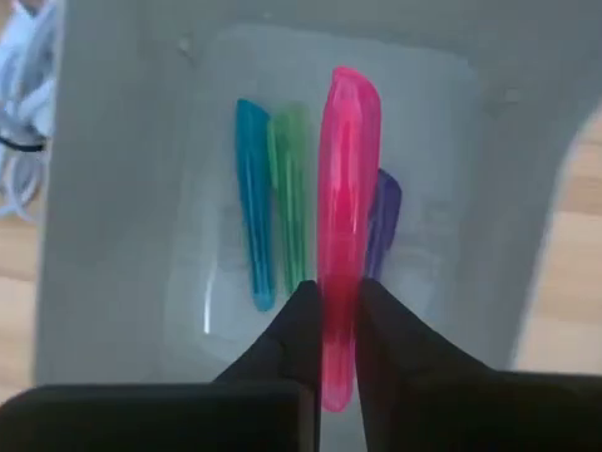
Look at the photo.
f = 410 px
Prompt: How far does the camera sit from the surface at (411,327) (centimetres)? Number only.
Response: 7.7

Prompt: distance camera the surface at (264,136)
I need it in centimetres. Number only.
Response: 17.2

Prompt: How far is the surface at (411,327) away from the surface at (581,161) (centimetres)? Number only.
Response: 14.2

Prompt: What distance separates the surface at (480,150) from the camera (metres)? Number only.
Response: 0.170

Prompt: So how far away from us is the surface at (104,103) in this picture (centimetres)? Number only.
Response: 11.9

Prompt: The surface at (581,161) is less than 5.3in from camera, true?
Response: no

